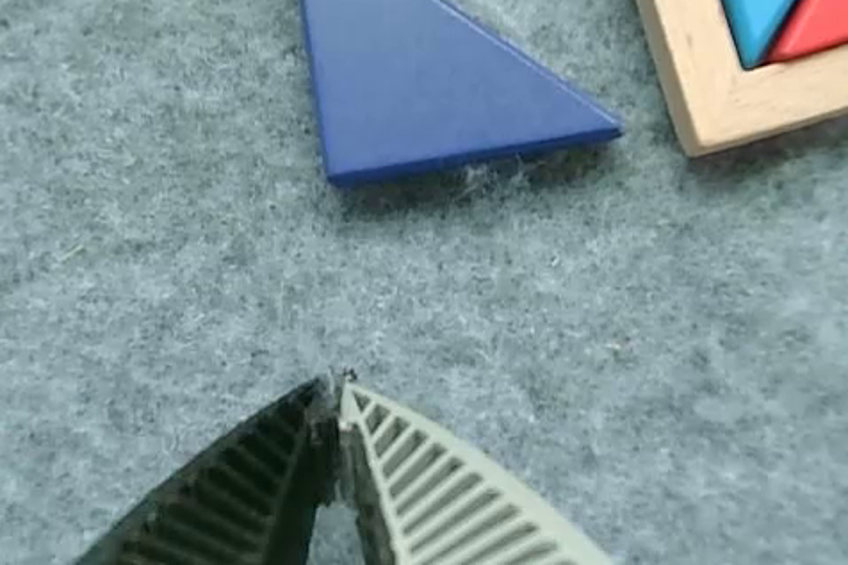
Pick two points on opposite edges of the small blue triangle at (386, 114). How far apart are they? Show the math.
Real size ≈ 3.3 cm
Endpoints: (339, 184), (458, 10)
Size in the image = √((458 − 339)² + (184 − 10)²) = 211 px
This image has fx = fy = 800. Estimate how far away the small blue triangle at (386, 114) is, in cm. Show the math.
Distance from the camera = focal length × real size ÷ size in the image = 800 × 3.3 ÷ 211 = 12.5 cm
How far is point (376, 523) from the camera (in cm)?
10.2
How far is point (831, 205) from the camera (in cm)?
12.9
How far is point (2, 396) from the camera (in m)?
0.140
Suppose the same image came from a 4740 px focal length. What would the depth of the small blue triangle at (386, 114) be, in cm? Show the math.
Distance from the camera = focal length × real size ÷ size in the image = 4740 × 3.3 ÷ 211 = 74.1 cm
